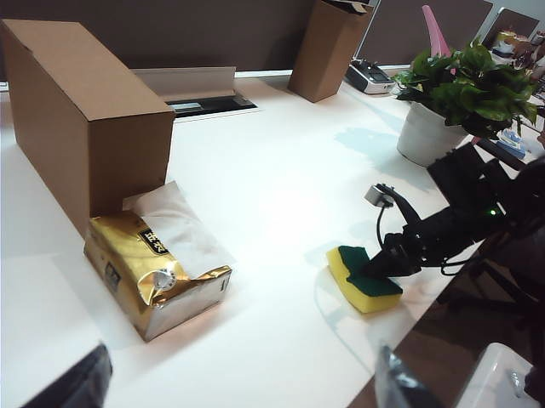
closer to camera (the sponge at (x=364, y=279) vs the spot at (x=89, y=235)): spot at (x=89, y=235)
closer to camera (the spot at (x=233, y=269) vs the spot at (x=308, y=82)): spot at (x=233, y=269)
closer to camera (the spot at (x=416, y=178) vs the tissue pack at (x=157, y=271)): tissue pack at (x=157, y=271)
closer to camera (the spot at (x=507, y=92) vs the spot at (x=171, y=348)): spot at (x=171, y=348)
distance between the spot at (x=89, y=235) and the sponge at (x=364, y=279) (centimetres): 35
